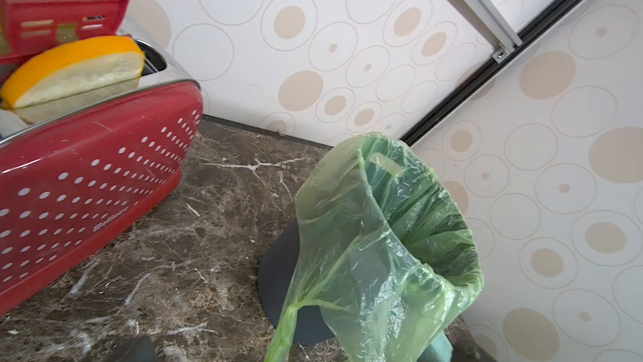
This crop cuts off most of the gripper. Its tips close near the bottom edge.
TCP lateral offset to the toaster near (x=2, y=192): 18.0 centimetres left.
the toaster near (x=2, y=192) forward separation from the jaw tips along the gripper's pointing direction: 9.9 centimetres.
